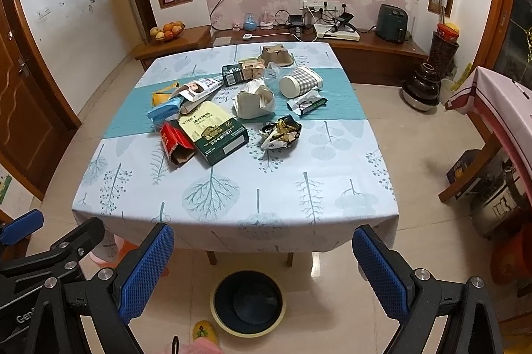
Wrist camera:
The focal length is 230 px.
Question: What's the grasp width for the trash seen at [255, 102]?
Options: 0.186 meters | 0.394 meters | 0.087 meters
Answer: 0.087 meters

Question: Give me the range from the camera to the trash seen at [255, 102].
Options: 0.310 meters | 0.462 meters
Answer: 0.462 meters

